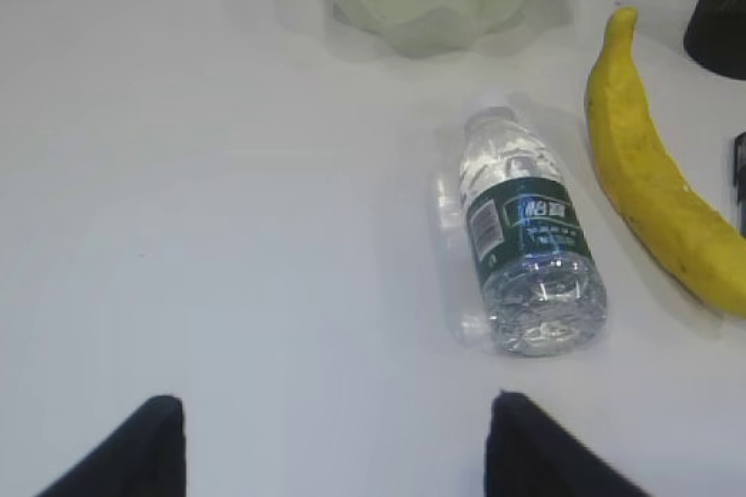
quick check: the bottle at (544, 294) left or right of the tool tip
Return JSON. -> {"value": "right"}
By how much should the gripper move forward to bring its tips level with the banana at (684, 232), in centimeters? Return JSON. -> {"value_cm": 26.9}
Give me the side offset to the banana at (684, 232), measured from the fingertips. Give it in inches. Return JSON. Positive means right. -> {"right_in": 7.7}
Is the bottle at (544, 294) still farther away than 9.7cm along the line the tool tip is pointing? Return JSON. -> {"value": true}
